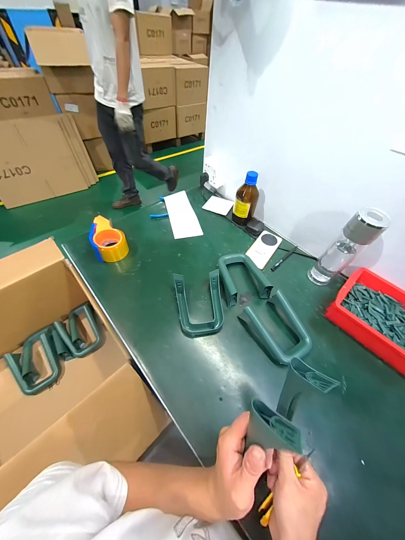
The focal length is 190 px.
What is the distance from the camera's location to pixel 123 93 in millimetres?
1120

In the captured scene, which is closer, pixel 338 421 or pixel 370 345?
pixel 338 421

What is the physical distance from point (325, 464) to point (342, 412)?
0.101m

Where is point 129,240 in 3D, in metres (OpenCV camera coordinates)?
(-0.249, -0.102, 0.668)

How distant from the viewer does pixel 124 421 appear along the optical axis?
436 mm

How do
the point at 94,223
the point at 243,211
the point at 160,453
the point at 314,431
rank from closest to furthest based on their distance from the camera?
the point at 314,431 → the point at 160,453 → the point at 94,223 → the point at 243,211

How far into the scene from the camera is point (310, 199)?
0.602 metres

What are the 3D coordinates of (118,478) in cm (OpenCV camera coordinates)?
(-11.0, 27.3, 25.5)

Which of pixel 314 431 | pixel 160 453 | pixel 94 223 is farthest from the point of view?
pixel 94 223

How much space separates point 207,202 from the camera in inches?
31.68

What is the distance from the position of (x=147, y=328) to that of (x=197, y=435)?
0.809 ft

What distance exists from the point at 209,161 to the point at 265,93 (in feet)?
0.897

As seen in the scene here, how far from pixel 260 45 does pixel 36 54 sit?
186.1 centimetres

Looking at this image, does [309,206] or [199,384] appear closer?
[199,384]

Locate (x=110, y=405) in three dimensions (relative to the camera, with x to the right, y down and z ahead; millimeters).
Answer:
(-199, 293, 422)

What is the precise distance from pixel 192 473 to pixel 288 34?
0.845 meters

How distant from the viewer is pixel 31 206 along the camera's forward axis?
1774mm

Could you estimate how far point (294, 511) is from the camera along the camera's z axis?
25.3 cm

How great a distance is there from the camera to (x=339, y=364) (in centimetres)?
46.5

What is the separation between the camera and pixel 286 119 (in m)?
0.536

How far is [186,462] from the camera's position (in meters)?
0.459

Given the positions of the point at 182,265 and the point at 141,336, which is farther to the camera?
the point at 182,265

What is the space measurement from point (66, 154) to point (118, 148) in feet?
2.370
